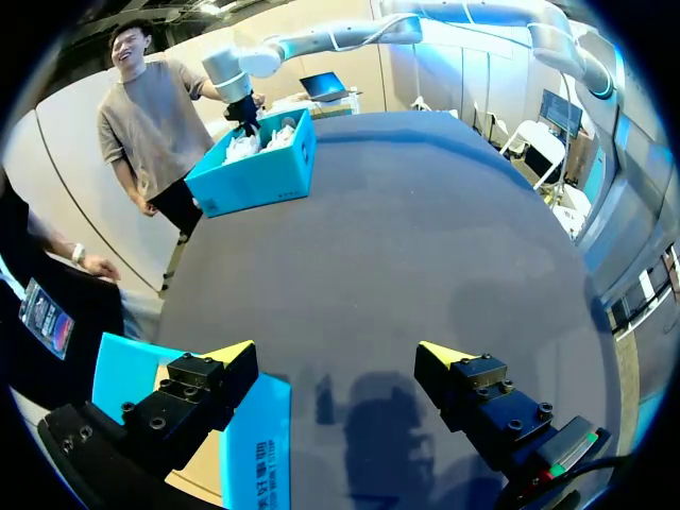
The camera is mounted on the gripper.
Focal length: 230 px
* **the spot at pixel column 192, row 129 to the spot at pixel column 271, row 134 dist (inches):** 15.4
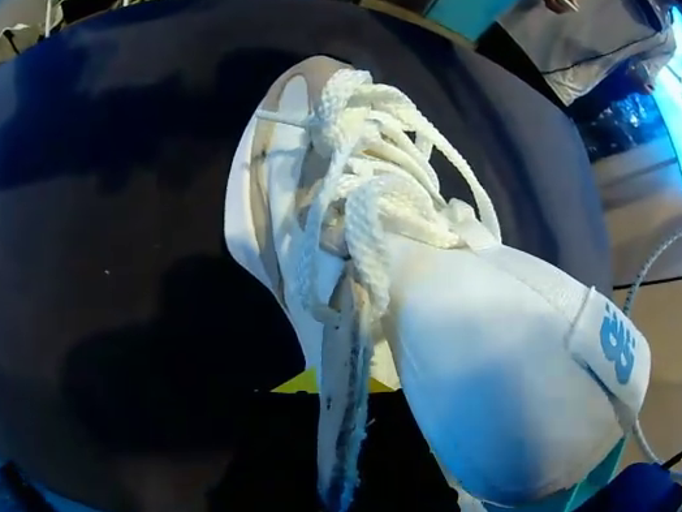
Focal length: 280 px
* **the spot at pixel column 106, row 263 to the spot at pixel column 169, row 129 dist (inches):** 4.9
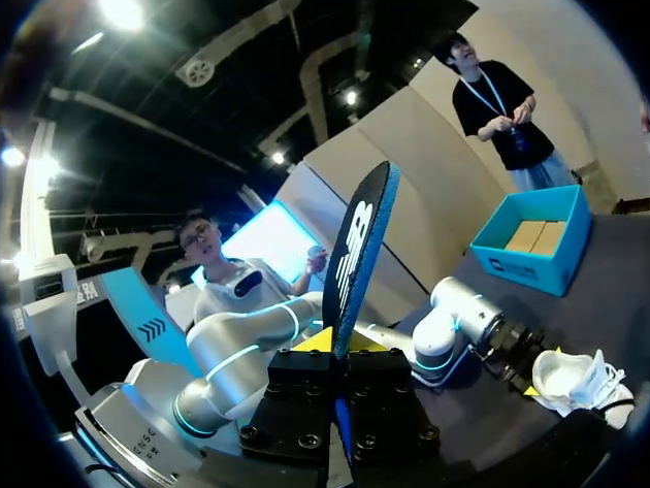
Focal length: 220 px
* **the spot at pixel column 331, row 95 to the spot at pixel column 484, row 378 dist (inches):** 215.4
